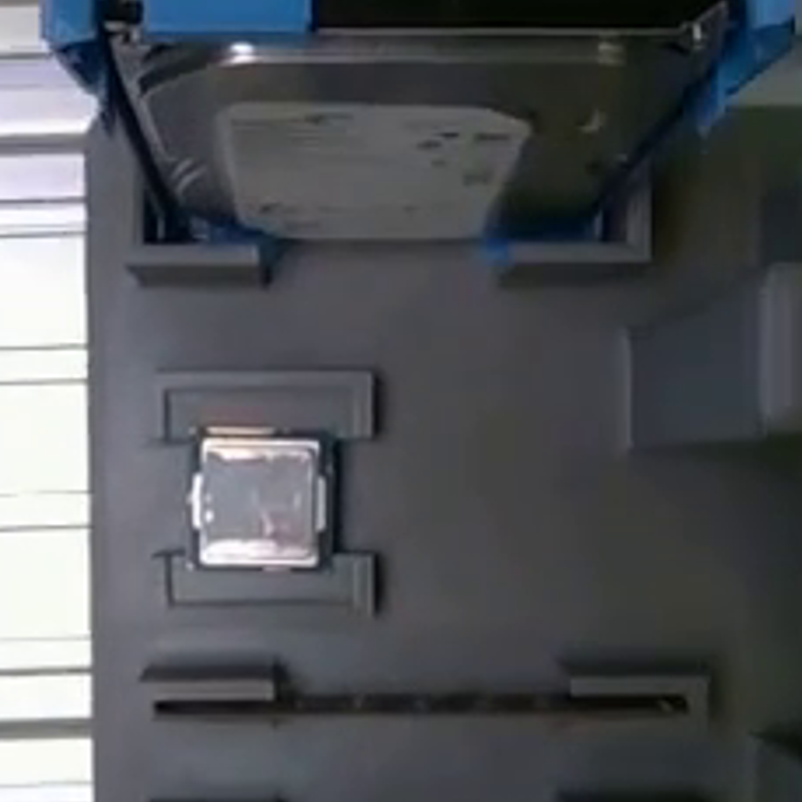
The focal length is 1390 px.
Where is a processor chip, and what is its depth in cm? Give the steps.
Location: (260, 485)
Endpoints: (190, 502), (327, 502)
Span in the image = 327 - 190 = 137 px
True span: about 3.5 cm
Depth = focal length * true span / span in the image = 1390 * 3.5 / 137 = 35.5 cm
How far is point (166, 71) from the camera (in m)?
0.230
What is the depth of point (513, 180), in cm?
29.5
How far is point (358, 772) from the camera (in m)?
0.369
